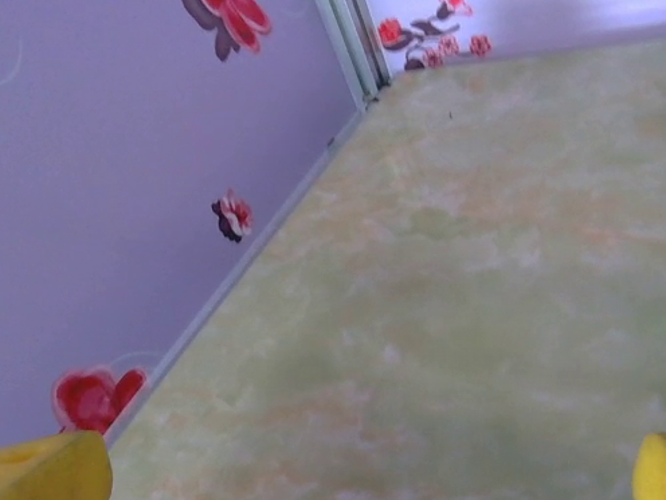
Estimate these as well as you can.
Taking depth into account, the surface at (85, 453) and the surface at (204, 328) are 24.5cm apart.
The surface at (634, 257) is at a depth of 24.4cm.
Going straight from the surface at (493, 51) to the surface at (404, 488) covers 41.7cm.
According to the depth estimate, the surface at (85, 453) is 8.9cm from the camera.
